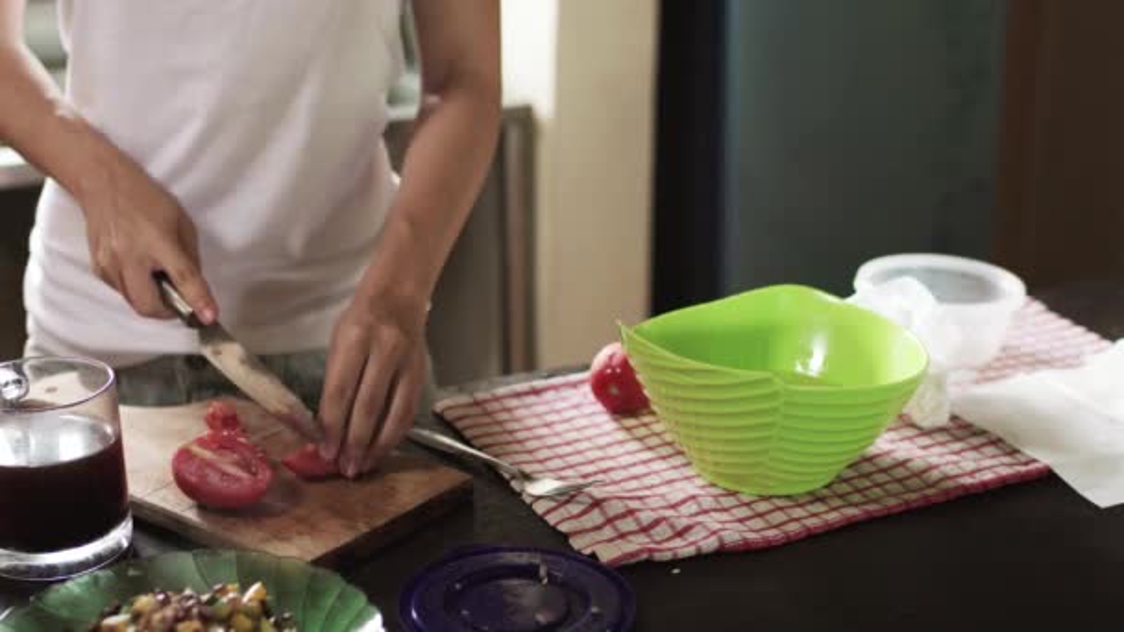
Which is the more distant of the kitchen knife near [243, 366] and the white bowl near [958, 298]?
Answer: The white bowl lies farther out.
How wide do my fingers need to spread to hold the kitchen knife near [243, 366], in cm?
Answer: I'd put it at 2.8 centimeters.
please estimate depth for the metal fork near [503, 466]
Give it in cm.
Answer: 183.7 centimeters.
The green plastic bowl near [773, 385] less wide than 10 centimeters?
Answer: No.
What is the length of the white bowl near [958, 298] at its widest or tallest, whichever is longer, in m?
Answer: It measures roughly 0.147 meters.
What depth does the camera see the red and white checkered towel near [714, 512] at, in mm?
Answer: The red and white checkered towel near [714, 512] sits about 1787 millimeters away.
